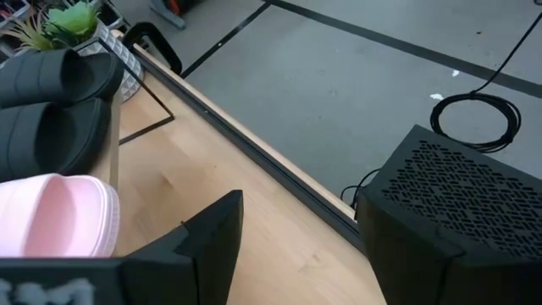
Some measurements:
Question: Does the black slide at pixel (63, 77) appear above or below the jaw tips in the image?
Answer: The black slide at pixel (63, 77) appears above the jaw tips in the image.

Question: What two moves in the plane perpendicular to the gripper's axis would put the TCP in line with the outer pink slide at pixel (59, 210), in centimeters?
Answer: Go 17.6 cm to the left and 5.9 cm down.

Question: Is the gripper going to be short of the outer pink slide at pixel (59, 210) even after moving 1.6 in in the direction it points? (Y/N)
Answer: Y

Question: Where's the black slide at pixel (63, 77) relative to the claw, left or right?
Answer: The black slide at pixel (63, 77)? left.

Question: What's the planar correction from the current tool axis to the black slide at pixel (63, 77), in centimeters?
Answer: The alignment correction needed for the black slide at pixel (63, 77) in the end effector's frame is 25.9 cm to the left and 2.8 cm up.

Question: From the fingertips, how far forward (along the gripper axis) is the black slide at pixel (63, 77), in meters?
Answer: Something like 0.236 m.

